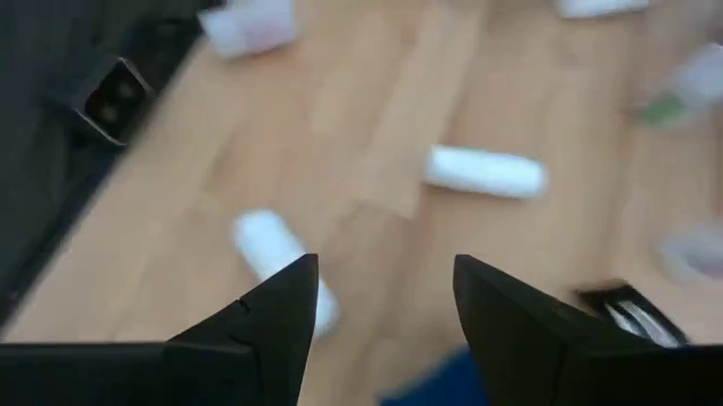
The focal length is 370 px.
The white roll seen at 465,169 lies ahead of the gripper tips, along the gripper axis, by 137 mm.
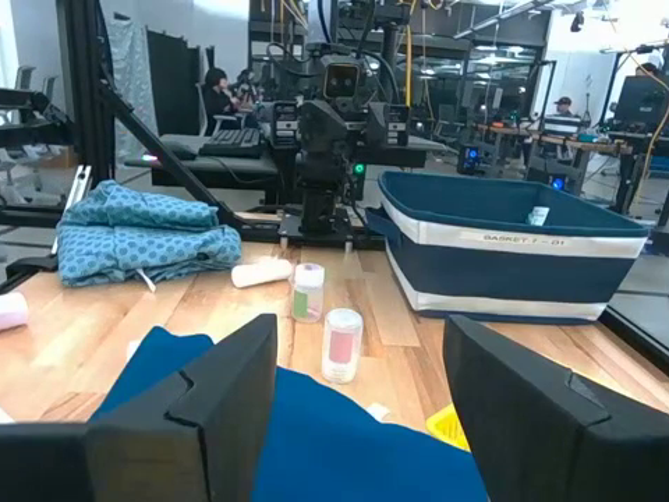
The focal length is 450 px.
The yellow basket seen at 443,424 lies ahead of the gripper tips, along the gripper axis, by 137 mm.
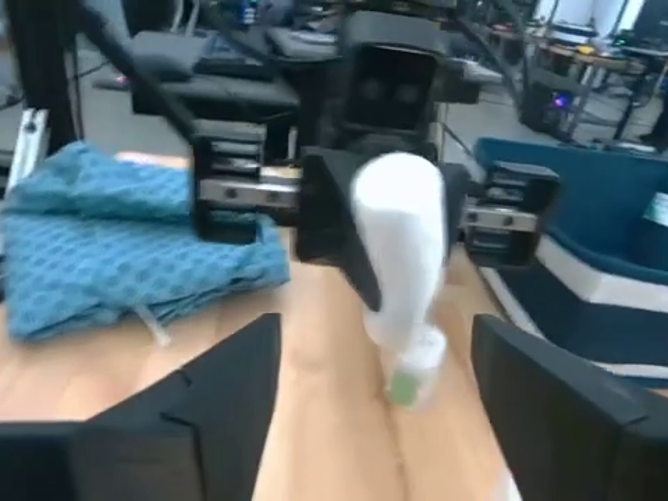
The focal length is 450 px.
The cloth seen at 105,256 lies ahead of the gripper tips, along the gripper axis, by 240 mm.
